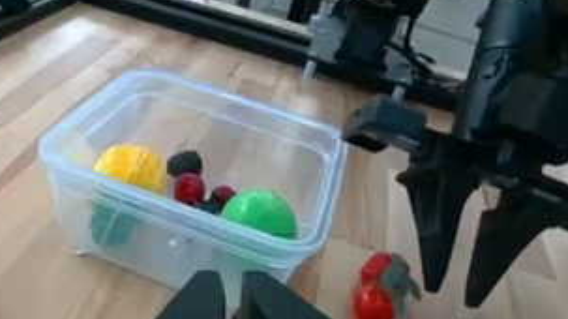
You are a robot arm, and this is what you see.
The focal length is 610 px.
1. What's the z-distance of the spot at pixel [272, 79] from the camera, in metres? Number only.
0.69
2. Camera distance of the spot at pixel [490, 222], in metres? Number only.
0.40
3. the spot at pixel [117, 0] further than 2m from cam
no
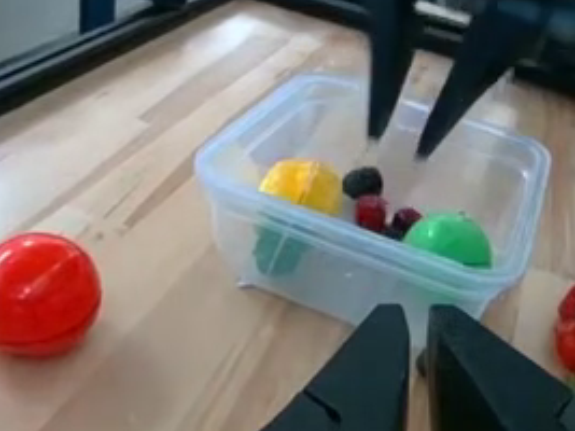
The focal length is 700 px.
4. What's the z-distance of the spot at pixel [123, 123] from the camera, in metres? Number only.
0.51
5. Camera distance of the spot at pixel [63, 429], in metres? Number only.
0.29
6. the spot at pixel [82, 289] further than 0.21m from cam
yes
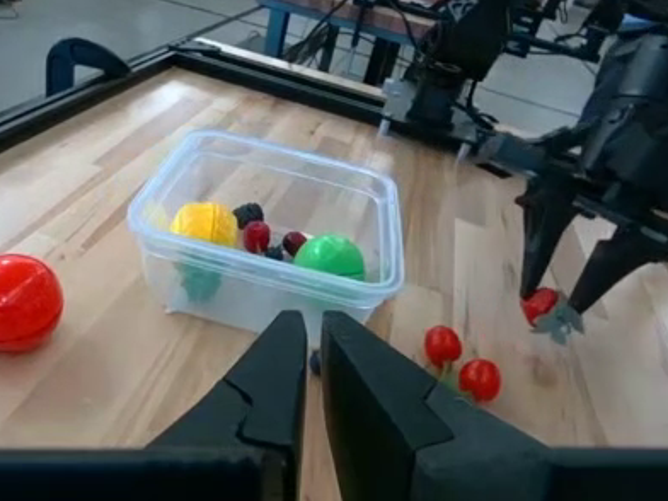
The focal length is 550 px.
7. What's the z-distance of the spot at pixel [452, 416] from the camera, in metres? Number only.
0.07
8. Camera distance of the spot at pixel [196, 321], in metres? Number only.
0.35
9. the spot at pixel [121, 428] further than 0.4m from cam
no
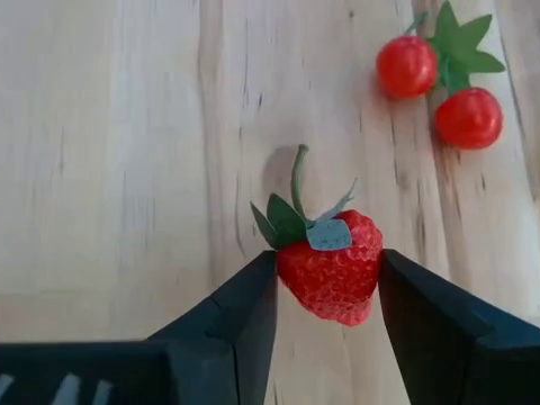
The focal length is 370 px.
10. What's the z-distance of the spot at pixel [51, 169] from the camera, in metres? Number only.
0.14
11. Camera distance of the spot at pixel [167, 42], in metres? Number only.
0.15
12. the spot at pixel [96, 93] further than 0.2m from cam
no
